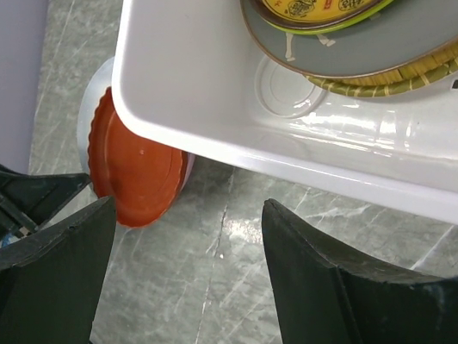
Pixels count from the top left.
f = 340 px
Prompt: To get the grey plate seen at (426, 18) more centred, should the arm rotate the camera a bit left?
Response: No.

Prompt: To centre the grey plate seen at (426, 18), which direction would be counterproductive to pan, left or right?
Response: Left.

